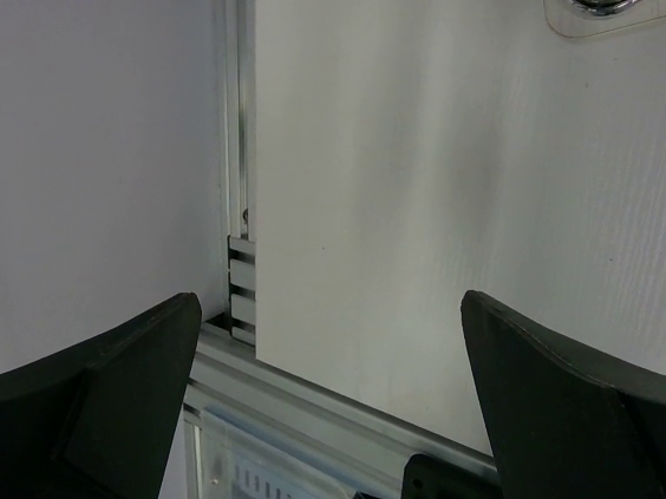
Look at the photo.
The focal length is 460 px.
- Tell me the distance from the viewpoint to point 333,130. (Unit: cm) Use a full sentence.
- From the viewpoint of this photo, point 333,130 is 26.7 centimeters away.
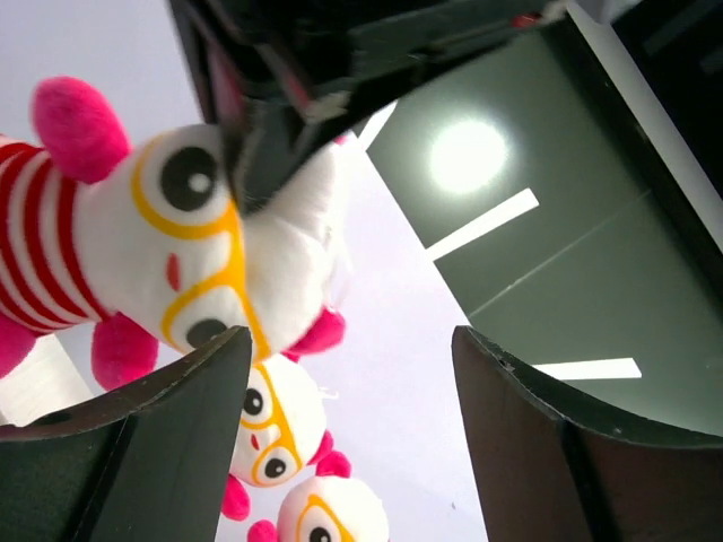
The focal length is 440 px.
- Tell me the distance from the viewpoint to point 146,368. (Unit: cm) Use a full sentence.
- From the viewpoint of this photo, point 146,368 is 20.2 centimeters away.
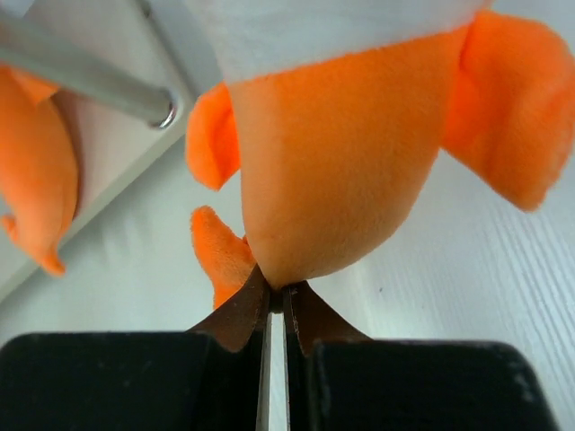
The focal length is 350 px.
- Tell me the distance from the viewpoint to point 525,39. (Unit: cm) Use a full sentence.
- From the viewpoint of this photo, point 525,39 is 8.6 centimeters away.
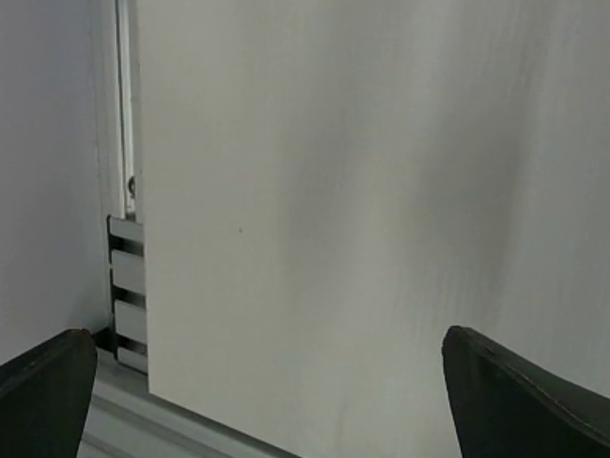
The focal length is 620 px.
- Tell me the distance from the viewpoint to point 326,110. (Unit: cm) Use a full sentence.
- From the viewpoint of this photo, point 326,110 is 22.8 centimeters away.
